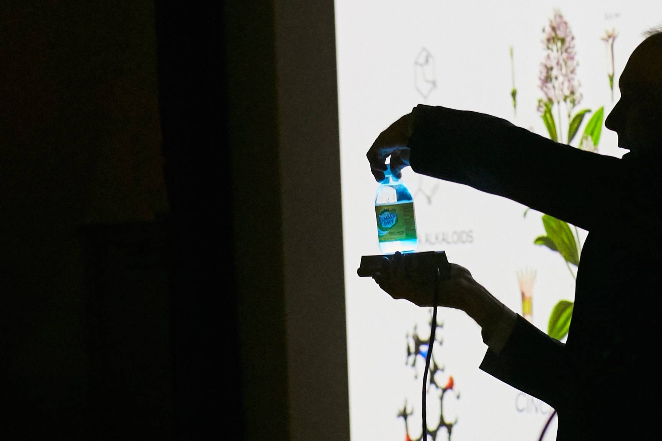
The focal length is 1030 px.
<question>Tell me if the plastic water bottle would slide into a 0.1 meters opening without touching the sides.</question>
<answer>yes</answer>
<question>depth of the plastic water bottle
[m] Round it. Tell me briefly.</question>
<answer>It's 1.6 meters away.</answer>
